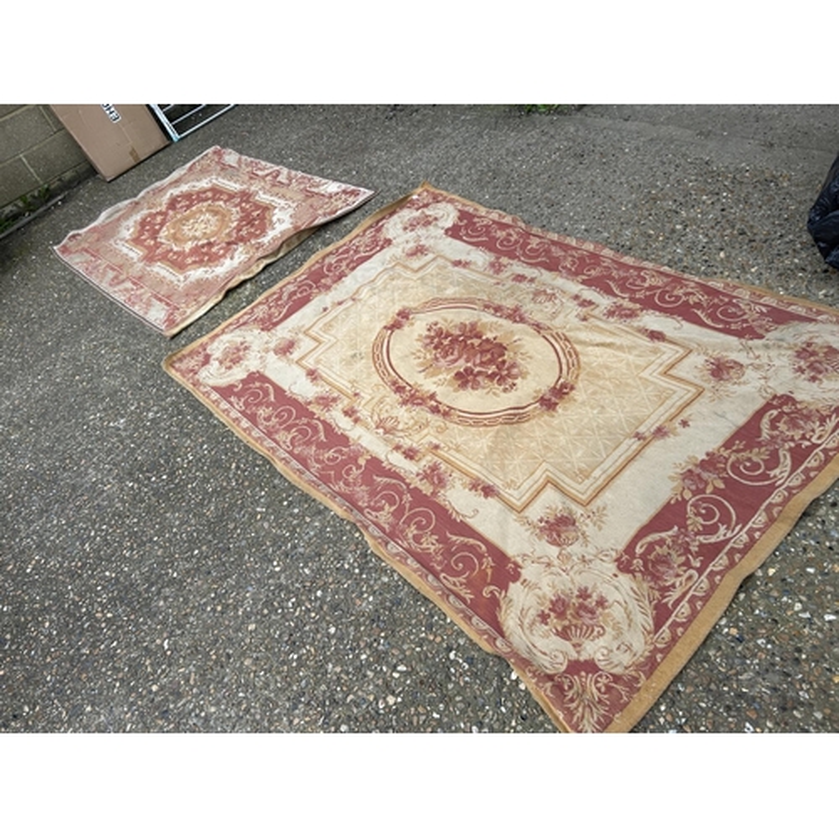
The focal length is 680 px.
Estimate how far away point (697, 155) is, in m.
2.52
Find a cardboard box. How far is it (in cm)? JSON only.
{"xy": [113, 135], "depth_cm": 336.4}
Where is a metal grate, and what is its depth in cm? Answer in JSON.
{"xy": [185, 118], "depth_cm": 369.1}
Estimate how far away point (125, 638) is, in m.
1.82
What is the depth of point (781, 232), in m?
2.17
